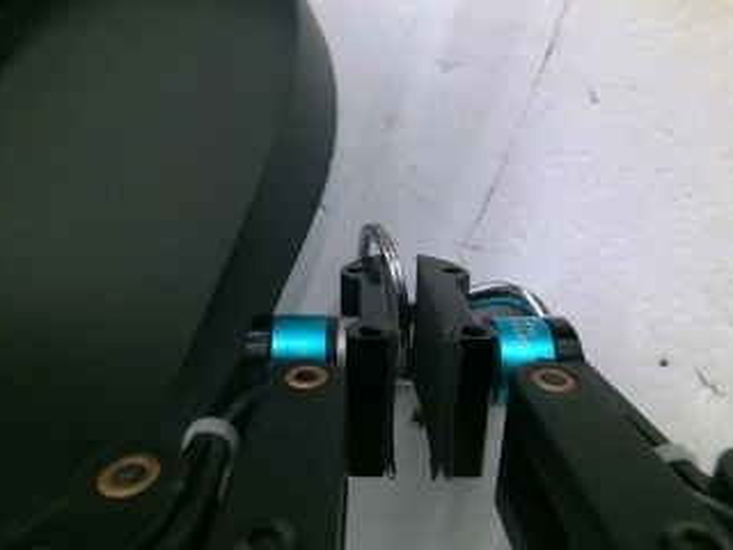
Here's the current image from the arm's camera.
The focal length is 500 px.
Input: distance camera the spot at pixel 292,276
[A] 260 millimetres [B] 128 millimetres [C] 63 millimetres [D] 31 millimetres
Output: B
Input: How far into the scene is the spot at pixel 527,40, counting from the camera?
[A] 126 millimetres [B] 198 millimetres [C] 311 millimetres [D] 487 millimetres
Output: A
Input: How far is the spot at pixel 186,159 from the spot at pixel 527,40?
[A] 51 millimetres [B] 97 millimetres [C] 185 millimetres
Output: B
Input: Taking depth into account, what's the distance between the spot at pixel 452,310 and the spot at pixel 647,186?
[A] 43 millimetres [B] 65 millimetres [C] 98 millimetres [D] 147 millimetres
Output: B
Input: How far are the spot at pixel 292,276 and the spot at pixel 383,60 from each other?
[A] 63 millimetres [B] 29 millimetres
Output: A
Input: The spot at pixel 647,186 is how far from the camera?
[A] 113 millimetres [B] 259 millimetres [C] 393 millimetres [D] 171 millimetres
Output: A
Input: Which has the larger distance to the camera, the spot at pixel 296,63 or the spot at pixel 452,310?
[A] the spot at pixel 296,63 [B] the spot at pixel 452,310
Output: A
